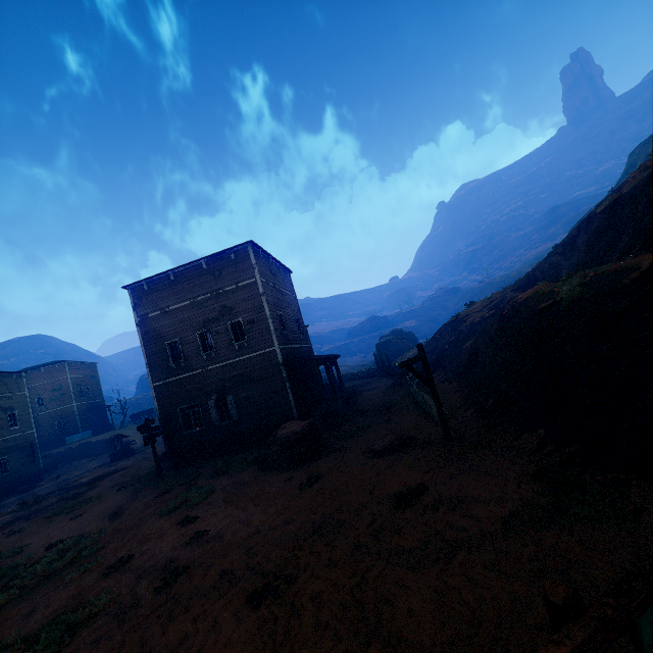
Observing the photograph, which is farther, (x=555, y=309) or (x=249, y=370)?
(x=249, y=370)

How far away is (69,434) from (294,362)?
146 feet

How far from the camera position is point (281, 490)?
34.3ft

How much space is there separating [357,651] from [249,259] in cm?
1693

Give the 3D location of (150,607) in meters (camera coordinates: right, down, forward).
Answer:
(-3.42, 5.45, 6.34)

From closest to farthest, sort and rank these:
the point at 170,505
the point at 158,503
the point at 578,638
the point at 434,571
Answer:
the point at 578,638
the point at 434,571
the point at 170,505
the point at 158,503

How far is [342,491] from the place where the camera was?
355 inches

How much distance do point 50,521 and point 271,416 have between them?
11244mm

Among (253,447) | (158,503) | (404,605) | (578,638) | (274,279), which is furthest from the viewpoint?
(274,279)

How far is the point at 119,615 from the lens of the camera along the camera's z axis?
20.9 ft

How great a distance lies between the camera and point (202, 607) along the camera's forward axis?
583cm

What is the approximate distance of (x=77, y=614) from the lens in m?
6.80

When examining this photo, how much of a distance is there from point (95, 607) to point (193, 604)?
2.58 metres

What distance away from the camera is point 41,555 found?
1121 cm

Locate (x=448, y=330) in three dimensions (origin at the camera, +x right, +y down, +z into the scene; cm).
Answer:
(1118, 33, 2994)

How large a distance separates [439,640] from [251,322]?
15.8 metres

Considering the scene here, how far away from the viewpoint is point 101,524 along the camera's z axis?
1247cm

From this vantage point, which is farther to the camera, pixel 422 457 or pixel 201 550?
pixel 422 457

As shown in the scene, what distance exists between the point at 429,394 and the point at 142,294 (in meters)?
17.5

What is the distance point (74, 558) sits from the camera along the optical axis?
9922mm

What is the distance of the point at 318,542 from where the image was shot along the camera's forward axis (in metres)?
6.85

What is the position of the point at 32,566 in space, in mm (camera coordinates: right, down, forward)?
(-9403, 7676, 10430)

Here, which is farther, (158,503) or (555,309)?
(158,503)
